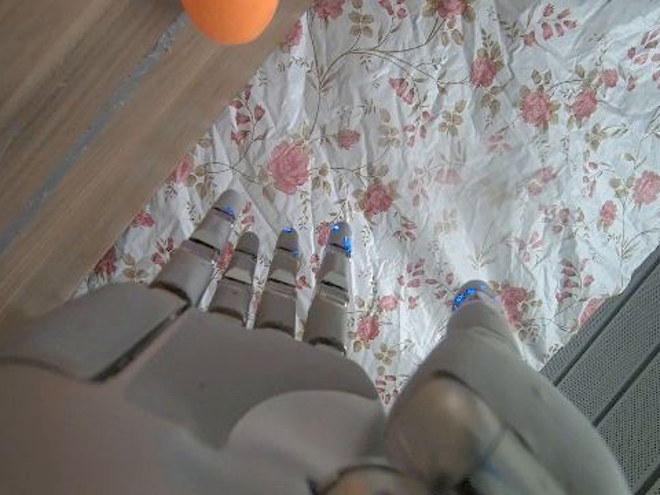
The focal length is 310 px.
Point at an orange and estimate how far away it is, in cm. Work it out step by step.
Pixel: (231, 21)
Edges: (193, 22), (268, 22)
Span in pixels = 268 - 193 = 75 px
True span ≈ 5.4 cm
Depth = focal length × true span / span in pixels = 310 × 5.4 / 75 = 22.3 cm
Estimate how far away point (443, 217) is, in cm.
59.4
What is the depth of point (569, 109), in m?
0.563
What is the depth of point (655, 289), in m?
1.203
